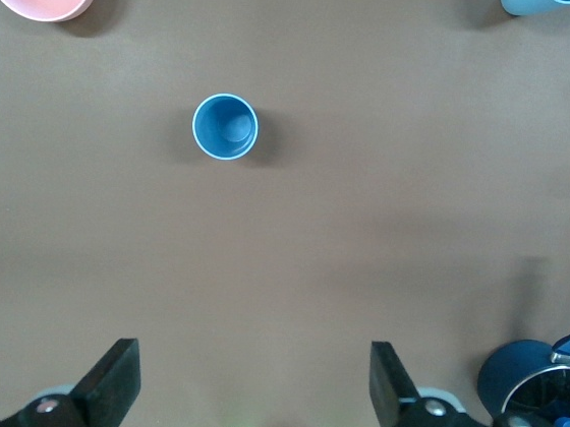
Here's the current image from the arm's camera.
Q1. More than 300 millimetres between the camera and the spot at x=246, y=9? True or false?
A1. True

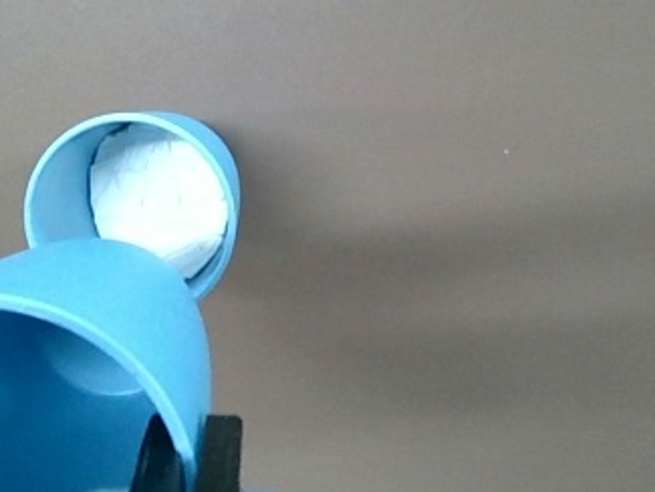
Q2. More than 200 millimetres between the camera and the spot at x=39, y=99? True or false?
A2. True

